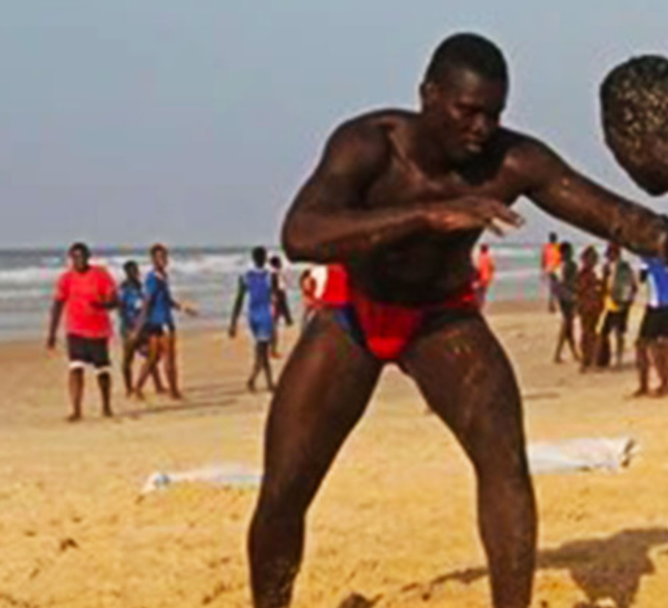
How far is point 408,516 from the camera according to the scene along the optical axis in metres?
8.63

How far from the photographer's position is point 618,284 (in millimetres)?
20149

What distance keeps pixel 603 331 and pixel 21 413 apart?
6935mm

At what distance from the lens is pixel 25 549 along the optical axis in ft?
25.8

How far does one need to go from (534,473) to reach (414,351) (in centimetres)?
414

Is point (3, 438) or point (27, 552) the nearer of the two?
point (27, 552)

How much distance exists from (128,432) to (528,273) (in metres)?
50.6

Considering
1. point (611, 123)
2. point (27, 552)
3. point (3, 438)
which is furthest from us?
point (3, 438)

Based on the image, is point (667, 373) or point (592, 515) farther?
point (667, 373)

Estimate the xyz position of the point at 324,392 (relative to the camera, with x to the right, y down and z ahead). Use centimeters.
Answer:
(-3, 28, 576)

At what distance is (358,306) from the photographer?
18.8 ft

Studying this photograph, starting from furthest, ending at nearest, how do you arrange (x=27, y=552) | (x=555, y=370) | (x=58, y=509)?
1. (x=555, y=370)
2. (x=58, y=509)
3. (x=27, y=552)

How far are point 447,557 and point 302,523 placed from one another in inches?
66.5

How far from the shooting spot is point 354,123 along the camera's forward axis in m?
5.57

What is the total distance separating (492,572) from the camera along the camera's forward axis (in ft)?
18.4

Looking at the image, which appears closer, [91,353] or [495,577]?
[495,577]

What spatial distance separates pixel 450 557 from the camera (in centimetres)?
752

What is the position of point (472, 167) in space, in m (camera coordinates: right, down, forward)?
(0.42, -0.42, 5.57)

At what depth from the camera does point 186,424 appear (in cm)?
1621

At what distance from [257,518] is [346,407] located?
500 mm

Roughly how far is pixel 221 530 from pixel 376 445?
176 inches

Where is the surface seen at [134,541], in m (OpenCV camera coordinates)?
(-0.88, 1.04, 7.99)

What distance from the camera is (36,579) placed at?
7156mm
